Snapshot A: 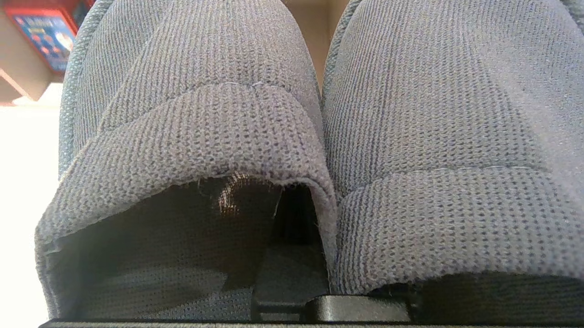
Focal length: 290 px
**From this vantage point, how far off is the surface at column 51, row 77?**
0.782 m

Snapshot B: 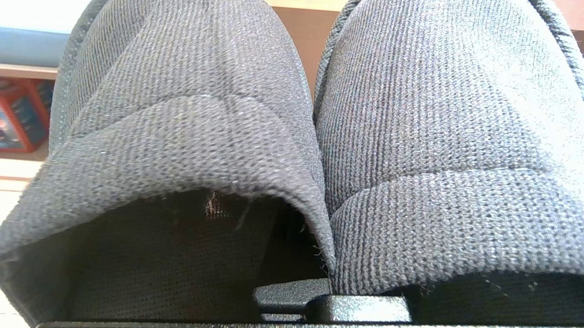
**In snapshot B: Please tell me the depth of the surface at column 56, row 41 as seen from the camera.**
0.648 m

